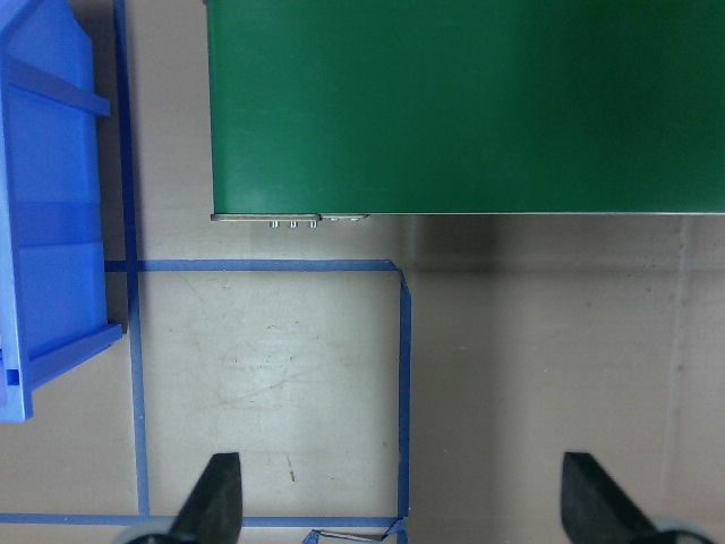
What depth would a depth sensor at the camera report for the surface at [369, 525]?
Answer: 19.2 inches.
What depth would a depth sensor at the camera report for the surface at [245, 109]?
Answer: 14.8 inches.
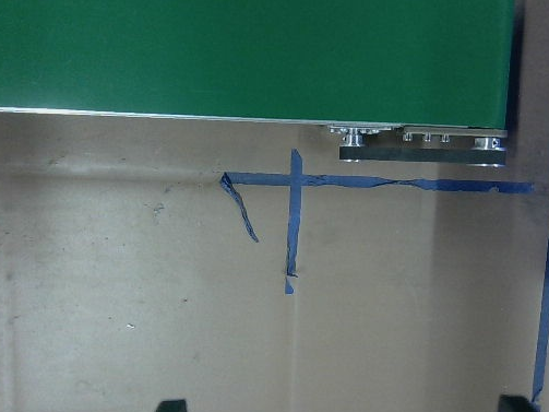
What depth would a depth sensor at the camera report for the surface at [324, 279]?
Answer: 17.8 inches.
What depth would a depth sensor at the camera report for the surface at [21, 304]?
Answer: 17.9 inches.
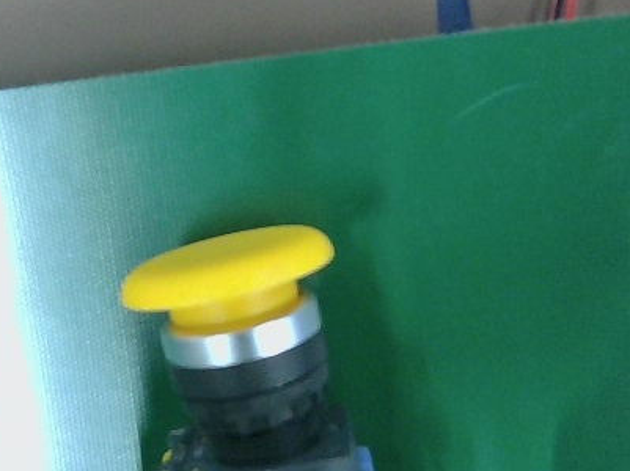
What depth would a depth sensor at the camera report for the surface at [341, 397]?
Answer: 6.1 inches.
What depth would a depth sensor at the camera report for the surface at [211, 93]?
Answer: 5.8 inches.
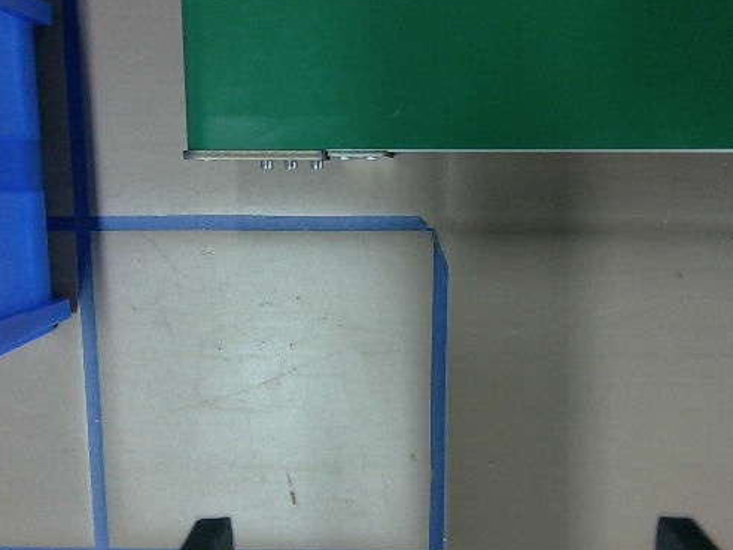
What depth would a depth sensor at the camera report for the surface at [315, 418]?
Answer: 19.0 inches.
What depth would a depth sensor at the camera report for the surface at [411, 325]?
Answer: 18.5 inches.
